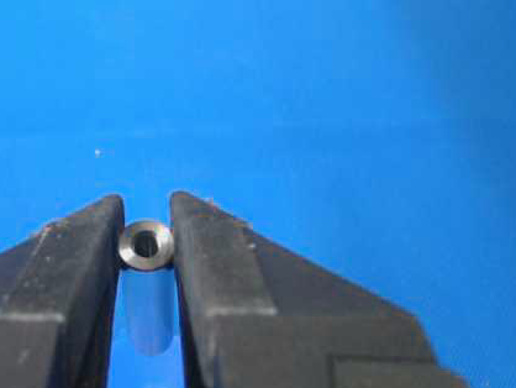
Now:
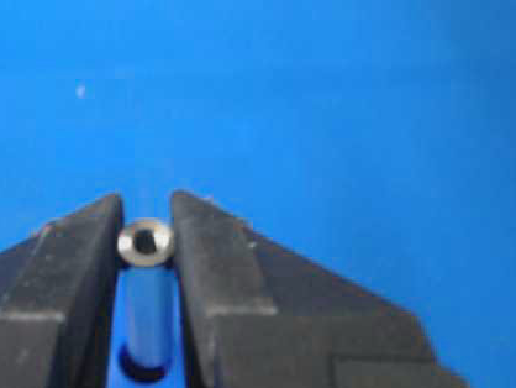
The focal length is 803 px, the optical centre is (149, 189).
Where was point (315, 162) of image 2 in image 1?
[316, 220]
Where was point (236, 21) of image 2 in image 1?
[244, 82]
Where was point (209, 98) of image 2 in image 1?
[217, 157]
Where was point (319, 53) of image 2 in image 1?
[321, 113]
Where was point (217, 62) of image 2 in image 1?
[226, 122]
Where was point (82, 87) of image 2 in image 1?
[99, 146]
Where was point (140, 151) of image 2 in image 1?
[153, 209]
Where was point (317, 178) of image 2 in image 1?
[318, 236]
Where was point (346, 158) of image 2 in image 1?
[345, 217]
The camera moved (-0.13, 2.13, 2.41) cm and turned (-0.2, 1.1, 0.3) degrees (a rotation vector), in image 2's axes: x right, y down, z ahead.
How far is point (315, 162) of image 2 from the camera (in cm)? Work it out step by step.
Match in image 1: (316, 220)
Lens distortion: small
Corrected for the turn = (316, 220) rotated by (0.2, -1.1, -0.3) degrees = (300, 216)
Disparity in y = 216 - 162 = 54 px
Pixels from centre = 216 - 189 = 27 px
Depth = (focal length * move down - pixels from centre * move ahead) / disparity = (803 * 2.13 - 27 * 2.41) / 54 = (1710.39 - 65.07) / 54 = 1645.32 / 54 = 30.5 cm
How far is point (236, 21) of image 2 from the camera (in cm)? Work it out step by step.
Match in image 1: (244, 82)
Lens distortion: small
Corrected for the turn = (244, 82) rotated by (0.2, -1.1, -0.3) degrees = (228, 79)
Disparity in y = 79 - 21 = 58 px
Pixels from centre = 79 - 189 = -110 px
Depth = (focal length * move down - pixels from centre * move ahead) / disparity = (803 * 2.13 - (-110) * 2.41) / 58 = (1710.39 - (-265.1)) / 58 = 1975.49 / 58 = 34.1 cm
